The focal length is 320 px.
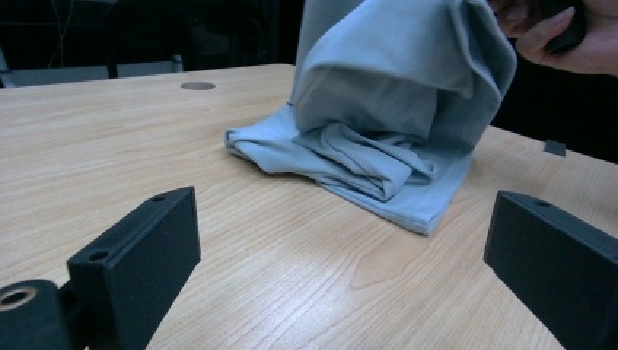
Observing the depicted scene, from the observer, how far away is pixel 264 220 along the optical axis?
8.08 inches

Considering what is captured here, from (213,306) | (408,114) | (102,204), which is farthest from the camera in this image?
(408,114)

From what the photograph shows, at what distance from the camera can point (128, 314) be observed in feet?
0.202

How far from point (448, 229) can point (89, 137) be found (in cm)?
31.4

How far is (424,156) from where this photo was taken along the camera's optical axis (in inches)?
11.75

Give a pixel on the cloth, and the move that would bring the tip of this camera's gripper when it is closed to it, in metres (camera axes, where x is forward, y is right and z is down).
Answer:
(386, 110), offset (0.164, 0.059, -0.063)

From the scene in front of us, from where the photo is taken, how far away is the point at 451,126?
0.976ft

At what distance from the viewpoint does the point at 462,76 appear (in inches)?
9.96

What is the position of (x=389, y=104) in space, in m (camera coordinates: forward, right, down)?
(0.274, 0.072, -0.061)

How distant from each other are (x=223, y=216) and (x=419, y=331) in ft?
0.428

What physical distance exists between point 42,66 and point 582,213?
6.868ft

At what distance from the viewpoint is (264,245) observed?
185 millimetres

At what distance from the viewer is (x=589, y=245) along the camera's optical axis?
64 mm

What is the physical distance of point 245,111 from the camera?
385mm

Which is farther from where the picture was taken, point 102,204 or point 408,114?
point 408,114

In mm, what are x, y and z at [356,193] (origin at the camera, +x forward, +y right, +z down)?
(241, 37, 14)

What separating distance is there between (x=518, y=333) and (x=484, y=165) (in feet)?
0.651

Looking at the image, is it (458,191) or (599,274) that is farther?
(458,191)
